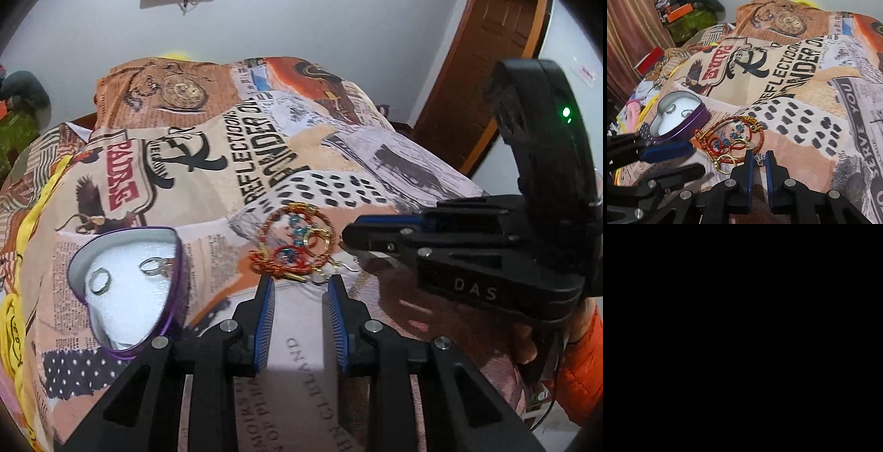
Prompt: Am I right that the surface at (666, 44) is closer to the camera than the printed blanket at (831, 106), or not?
Response: No.

Prompt: How far is the small silver charm at (760, 160) located from the printed blanket at (831, 106) in cm? Roughly is fine. Digits only.
Response: 10

Prompt: Between the surface at (774, 206) and the small silver charm at (760, 160), which is nearer the lens?
Response: surface at (774, 206)

Prompt: What's the depth of the surface at (798, 1) in this frame in cm? Roughly is fine. Digits only.
Response: 95

